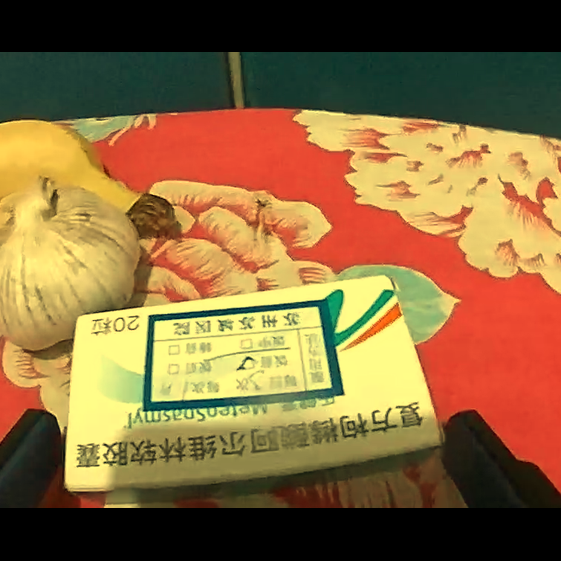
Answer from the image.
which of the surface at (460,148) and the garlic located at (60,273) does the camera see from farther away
The surface at (460,148) is deeper.
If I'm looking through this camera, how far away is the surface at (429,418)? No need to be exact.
It's about 101 millimetres away.
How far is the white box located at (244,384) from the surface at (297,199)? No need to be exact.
Looks like 89 millimetres.
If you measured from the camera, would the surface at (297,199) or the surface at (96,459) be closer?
I'd say the surface at (96,459).
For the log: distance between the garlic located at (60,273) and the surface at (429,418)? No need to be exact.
104 millimetres or so.
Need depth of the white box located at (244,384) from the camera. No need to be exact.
Looks like 107 millimetres.
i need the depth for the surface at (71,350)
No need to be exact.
Roughly 134 millimetres from the viewpoint.
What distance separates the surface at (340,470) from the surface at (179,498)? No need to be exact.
Around 42 millimetres, point to point.
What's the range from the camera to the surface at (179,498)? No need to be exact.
Its depth is about 106 millimetres.
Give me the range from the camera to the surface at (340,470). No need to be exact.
The surface at (340,470) sits about 112 millimetres away.
